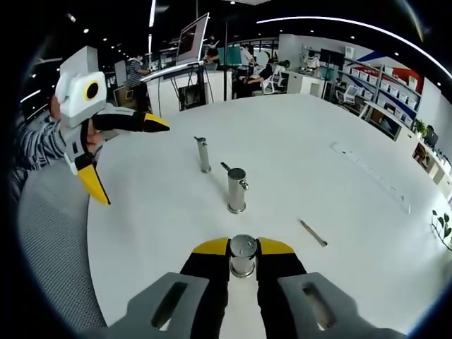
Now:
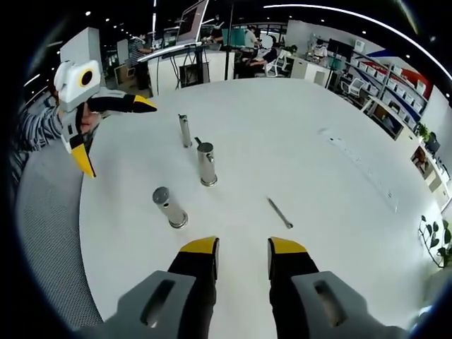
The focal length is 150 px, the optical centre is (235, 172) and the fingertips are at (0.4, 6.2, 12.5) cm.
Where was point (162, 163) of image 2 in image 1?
[181, 189]
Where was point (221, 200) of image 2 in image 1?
[252, 227]
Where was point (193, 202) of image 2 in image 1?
[222, 230]
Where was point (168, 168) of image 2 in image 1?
[187, 194]
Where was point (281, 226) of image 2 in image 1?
[316, 245]
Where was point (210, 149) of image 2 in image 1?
[243, 175]
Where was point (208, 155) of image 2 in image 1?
[242, 181]
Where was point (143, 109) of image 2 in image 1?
[155, 129]
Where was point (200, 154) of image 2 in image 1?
[231, 181]
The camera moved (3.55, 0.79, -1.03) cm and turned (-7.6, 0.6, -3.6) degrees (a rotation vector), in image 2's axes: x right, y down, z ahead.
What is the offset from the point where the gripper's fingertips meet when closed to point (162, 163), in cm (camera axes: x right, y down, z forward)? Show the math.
Match in image 1: (181, 189)
Lens distortion: too large to triangulate
Depth by eye: about 23.8 cm
Right of the camera: about -12.6 cm
Down from the camera: about -1.6 cm
From the fingertips = (right, down, depth) - fingertips = (-12.6, -1.6, 23.8) - (0.4, 6.2, 12.5) = (-13.0, -7.8, 11.3) cm
Between the fingers? no
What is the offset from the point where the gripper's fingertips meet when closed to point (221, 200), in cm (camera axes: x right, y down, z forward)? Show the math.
Match in image 1: (252, 227)
Lens distortion: small
Corrected for the turn = (252, 227) rotated by (7.6, -0.6, 3.6) degrees = (247, 206)
Disparity in x = 247 - 221 = 26 px
Pixels from centre = 247 - 235 = 12 px
Depth = (focal length * move right - pixels from centre * move ahead) / disparity = (150 * 3.55 - 12 * (-1.03)) / 26 = (532.5 - (-12.36)) / 26 = 544.86 / 26 = 21.0 cm
Right of the camera = (x - centre x) * depth / focal length = (221 - 235) * 21.0 / 150 = -2.0 cm
Down from the camera = (y - centre y) * depth / focal length = (200 - 172) * 21.0 / 150 = 3.9 cm
From the fingertips = (right, down, depth) - fingertips = (-2.0, 3.9, 21.0) - (0.4, 6.2, 12.5) = (-2.4, -2.3, 8.5) cm
Between the fingers? no
